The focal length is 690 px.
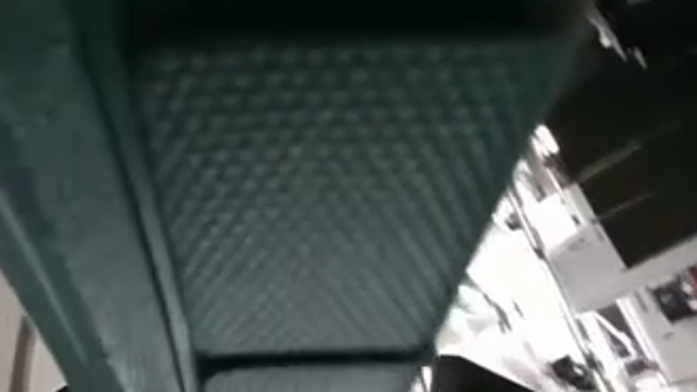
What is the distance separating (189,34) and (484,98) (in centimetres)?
2.1

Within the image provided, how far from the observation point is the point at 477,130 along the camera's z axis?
0.053m

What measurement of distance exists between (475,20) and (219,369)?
43mm

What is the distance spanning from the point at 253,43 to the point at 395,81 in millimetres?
10

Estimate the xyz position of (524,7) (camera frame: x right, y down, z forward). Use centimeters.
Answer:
(1.1, -1.2, 4.8)

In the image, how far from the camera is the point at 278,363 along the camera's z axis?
71mm

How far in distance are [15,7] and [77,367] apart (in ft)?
0.128

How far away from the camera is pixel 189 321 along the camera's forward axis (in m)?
0.063

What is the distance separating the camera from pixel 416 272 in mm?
64

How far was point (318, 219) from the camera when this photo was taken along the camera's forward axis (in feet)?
0.188

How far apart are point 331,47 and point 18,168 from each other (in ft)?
0.080

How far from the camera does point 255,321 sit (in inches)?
2.57

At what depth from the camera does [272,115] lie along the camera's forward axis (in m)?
0.050

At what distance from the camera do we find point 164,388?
0.230 ft

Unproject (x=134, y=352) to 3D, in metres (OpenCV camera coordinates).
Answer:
(-0.021, 0.015, 0.065)

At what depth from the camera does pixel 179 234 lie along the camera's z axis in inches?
2.18

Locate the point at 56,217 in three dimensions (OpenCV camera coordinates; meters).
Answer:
(-0.023, 0.002, 0.051)
